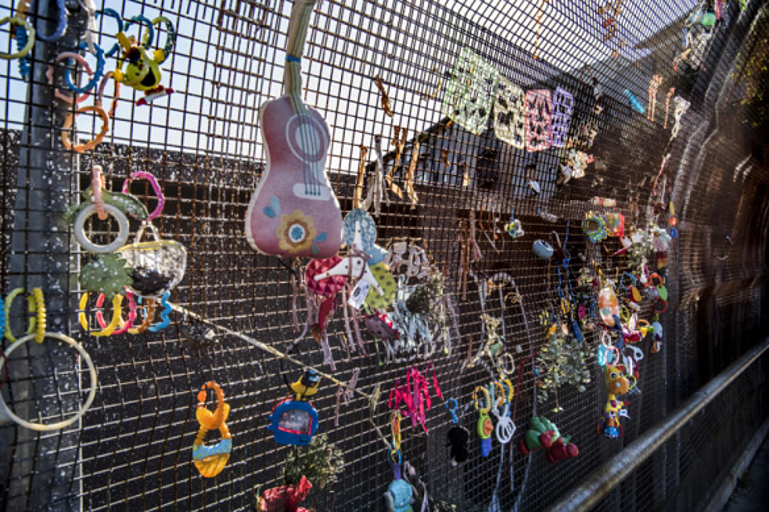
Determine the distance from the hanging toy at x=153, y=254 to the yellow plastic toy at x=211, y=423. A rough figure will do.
I get 0.25 meters.
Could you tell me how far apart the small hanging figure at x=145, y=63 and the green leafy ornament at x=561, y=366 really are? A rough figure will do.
About 1.17 meters, straight-line.
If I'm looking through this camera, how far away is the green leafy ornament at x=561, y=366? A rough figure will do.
The camera is 1.38 meters from the green leafy ornament at x=561, y=366.
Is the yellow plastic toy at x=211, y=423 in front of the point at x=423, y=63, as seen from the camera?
yes
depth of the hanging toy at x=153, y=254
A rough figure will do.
It's roughly 0.64 meters from the lens.
